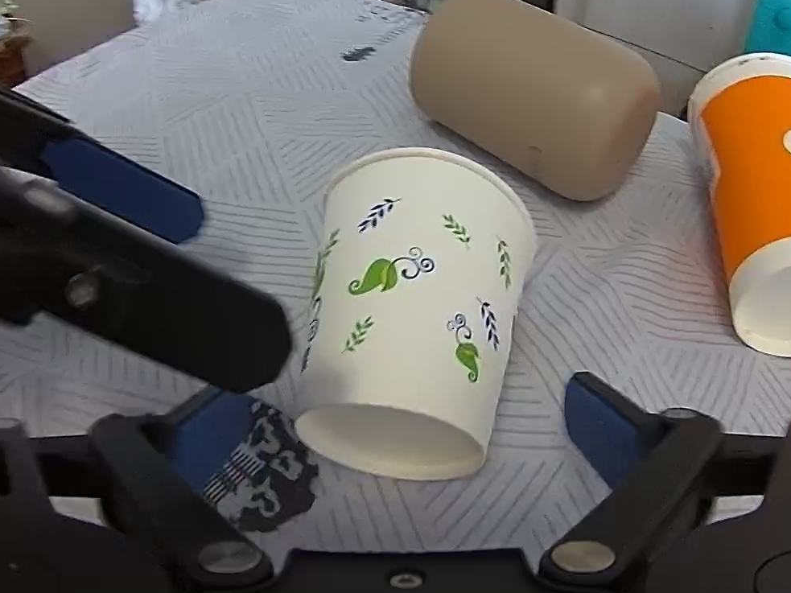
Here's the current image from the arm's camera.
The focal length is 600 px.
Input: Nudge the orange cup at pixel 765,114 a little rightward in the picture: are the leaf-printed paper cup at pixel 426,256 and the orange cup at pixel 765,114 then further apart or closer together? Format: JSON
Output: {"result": "further apart"}
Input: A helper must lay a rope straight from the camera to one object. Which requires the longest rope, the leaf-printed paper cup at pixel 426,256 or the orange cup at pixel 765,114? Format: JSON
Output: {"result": "the orange cup"}
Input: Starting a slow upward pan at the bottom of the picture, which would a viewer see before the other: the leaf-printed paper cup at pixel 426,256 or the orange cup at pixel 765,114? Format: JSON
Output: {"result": "the leaf-printed paper cup"}
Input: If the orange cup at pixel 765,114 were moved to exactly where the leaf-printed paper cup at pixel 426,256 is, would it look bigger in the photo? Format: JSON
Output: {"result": "yes"}
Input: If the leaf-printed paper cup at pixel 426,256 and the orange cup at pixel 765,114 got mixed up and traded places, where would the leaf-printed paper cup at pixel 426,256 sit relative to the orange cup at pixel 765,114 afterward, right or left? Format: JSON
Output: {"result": "right"}
